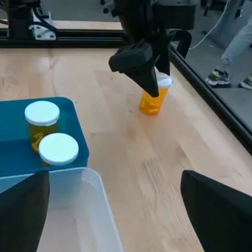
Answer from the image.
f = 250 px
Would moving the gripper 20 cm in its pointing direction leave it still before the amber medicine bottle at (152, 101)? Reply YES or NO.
YES

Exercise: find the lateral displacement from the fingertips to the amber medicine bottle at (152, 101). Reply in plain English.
Maybe 9.7 cm to the right.

